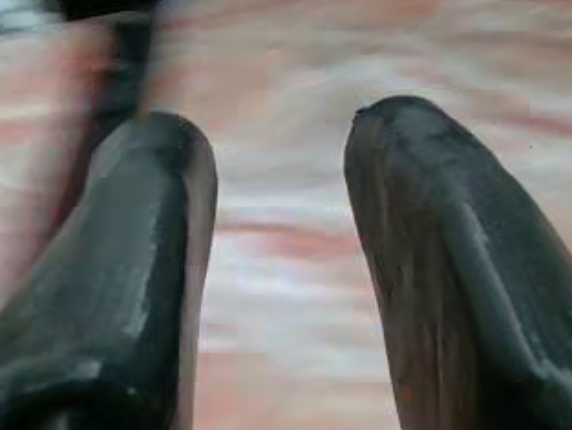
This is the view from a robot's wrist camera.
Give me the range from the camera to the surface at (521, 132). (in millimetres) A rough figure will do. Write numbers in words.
Four hundred forty-eight millimetres.
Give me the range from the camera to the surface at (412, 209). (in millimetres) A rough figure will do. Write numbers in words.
Seventy-seven millimetres.
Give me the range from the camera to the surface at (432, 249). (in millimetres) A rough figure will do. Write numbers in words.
Seventy-one millimetres.
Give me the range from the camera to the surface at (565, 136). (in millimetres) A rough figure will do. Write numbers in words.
Four hundred thirty-six millimetres.
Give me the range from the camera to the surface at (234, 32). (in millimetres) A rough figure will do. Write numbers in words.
Eight hundred four millimetres.
